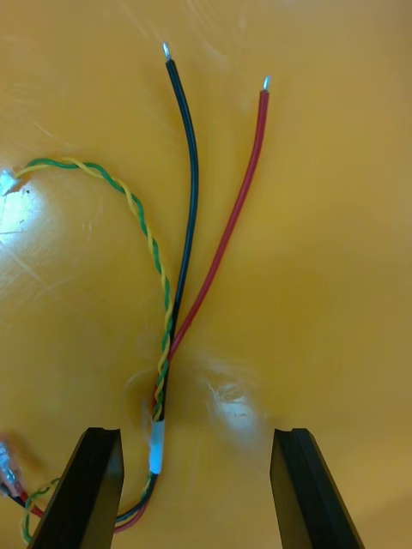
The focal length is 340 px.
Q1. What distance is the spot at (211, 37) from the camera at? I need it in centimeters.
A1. 7.1 cm

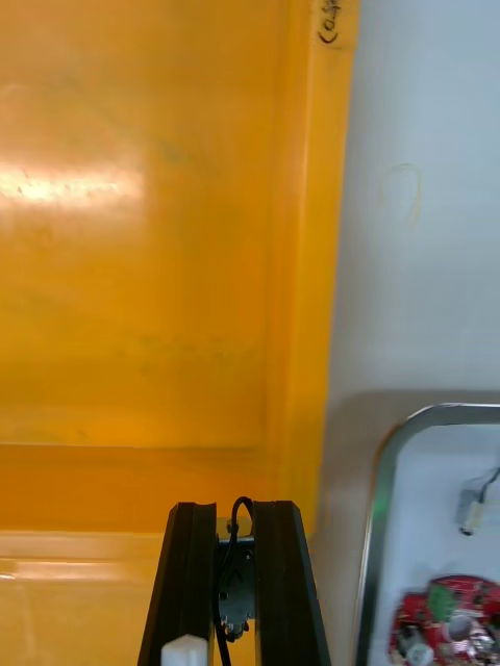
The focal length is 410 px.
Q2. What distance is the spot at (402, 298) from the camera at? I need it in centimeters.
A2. 22.9 cm

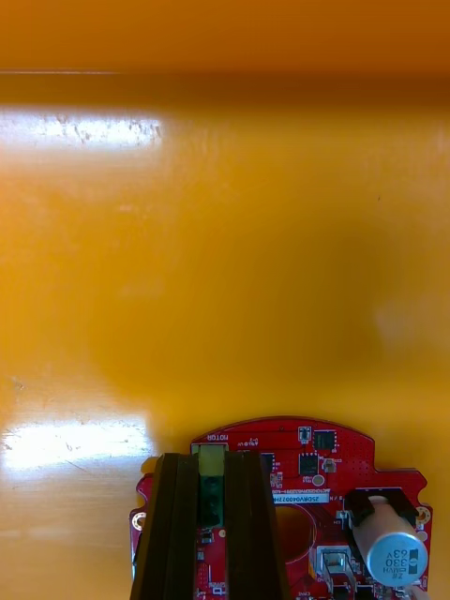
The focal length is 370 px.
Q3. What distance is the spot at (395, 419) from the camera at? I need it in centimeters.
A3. 11.1 cm

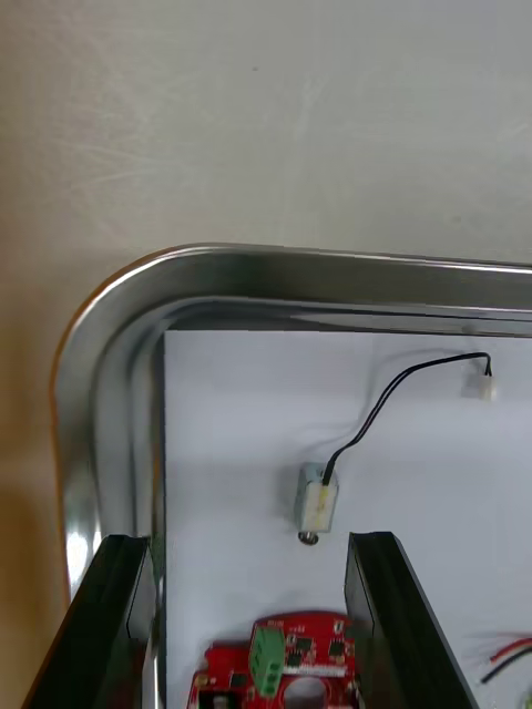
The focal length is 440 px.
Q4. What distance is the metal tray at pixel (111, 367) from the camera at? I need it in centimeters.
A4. 10.5 cm

